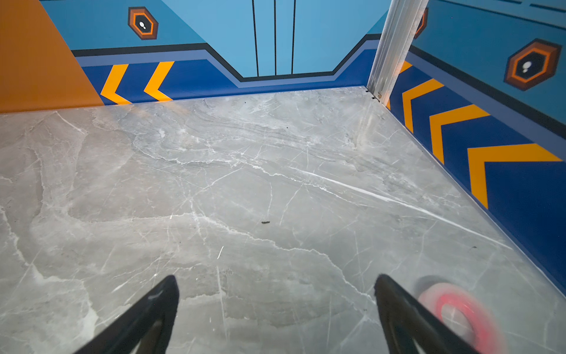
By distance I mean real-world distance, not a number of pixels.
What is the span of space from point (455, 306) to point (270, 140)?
25.5cm

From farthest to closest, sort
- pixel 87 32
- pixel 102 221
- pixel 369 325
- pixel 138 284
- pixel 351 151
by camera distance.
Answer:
1. pixel 87 32
2. pixel 351 151
3. pixel 102 221
4. pixel 138 284
5. pixel 369 325

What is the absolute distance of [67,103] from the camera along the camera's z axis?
404mm

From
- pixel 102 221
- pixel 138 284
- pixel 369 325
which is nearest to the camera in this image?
pixel 369 325

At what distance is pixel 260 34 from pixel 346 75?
8.01 inches

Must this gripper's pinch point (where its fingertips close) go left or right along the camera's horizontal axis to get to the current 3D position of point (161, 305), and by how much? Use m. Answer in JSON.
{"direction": "left", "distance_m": 0.047}

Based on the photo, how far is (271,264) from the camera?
0.602 ft

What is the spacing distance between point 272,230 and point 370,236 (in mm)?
99

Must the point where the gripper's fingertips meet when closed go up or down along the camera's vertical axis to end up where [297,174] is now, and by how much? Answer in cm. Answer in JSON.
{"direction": "up", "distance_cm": 4.8}

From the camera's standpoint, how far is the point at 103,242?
19.9 cm

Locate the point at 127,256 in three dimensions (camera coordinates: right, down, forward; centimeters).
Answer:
(-14.4, 7.6, 18.9)

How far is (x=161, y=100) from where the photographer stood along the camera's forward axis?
1.390ft

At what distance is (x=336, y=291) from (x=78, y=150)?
38.5 centimetres

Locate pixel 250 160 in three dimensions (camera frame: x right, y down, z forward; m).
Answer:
(-0.038, -0.016, 0.274)

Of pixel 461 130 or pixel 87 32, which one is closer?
pixel 461 130

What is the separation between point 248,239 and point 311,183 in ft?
0.323

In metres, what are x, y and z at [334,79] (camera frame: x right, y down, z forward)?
(0.128, -0.195, 0.445)

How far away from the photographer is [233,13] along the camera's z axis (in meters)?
0.344

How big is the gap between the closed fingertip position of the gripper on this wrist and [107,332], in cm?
6.2

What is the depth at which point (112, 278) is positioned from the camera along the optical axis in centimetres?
17.6

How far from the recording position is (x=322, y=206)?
22.3 cm

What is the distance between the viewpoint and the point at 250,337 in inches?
5.85

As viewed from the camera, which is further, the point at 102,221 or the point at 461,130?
the point at 461,130

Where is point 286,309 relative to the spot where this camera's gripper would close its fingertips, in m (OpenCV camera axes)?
(0.008, 0.053, 0.066)

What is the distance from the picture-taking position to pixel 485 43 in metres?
0.253

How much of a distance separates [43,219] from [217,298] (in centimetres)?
21.7

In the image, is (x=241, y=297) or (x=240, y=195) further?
(x=240, y=195)
